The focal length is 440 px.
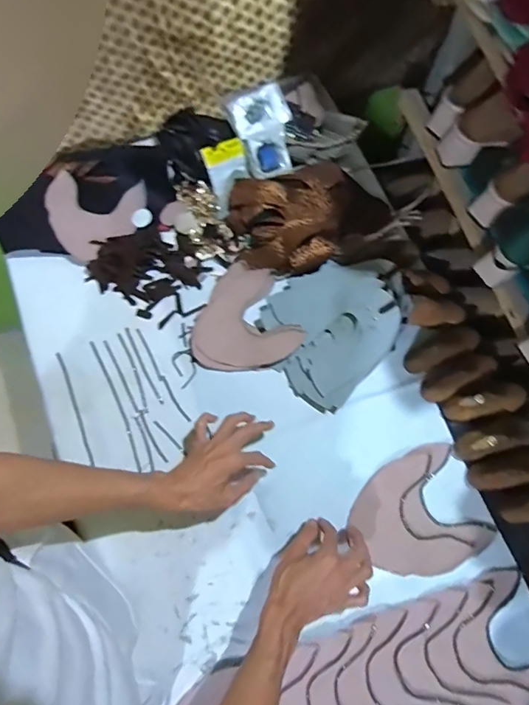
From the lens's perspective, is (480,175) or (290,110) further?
(290,110)

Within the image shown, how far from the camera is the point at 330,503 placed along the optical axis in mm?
663

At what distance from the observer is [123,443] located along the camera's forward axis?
68.3cm

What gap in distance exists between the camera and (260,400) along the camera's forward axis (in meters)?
0.708

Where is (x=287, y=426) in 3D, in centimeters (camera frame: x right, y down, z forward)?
(3.6, 11.8, 69.8)

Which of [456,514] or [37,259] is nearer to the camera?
[456,514]

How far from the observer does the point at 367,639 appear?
1.999ft

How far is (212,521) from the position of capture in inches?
25.76

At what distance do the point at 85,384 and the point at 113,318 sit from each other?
0.392 ft

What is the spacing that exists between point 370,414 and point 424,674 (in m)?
0.356

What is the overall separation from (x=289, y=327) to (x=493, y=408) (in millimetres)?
344

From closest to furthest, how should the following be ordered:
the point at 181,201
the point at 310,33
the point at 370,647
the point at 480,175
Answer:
the point at 370,647 → the point at 480,175 → the point at 181,201 → the point at 310,33

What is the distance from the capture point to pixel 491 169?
0.696 m

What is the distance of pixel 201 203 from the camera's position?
78.3 centimetres

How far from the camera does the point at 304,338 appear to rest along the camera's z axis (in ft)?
2.364

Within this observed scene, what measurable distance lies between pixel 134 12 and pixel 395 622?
102.7 cm

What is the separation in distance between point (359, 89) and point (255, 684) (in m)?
1.148

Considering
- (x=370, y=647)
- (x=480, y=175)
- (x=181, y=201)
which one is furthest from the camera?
(x=181, y=201)

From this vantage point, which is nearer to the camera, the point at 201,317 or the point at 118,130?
the point at 201,317

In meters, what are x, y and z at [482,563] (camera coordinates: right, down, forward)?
(0.319, 0.308, 0.646)

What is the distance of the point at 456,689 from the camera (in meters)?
0.592

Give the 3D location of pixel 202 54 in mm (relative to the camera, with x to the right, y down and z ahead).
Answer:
(-116, -557, 826)

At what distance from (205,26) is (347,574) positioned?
0.908 metres
